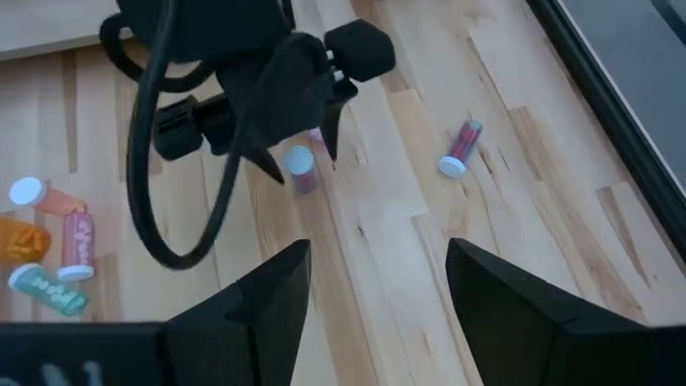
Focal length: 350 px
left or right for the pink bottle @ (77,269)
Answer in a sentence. To center on the pink bottle @ (77,269), the arm must translate left.
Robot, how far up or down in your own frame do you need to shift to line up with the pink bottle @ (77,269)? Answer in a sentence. In the end effector frame, the vertical misalignment between the approach axis and the pink bottle @ (77,269) is 12 centimetres down.
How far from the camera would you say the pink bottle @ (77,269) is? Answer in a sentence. Seen from the camera, the pink bottle @ (77,269) lies at a depth of 32 centimetres.
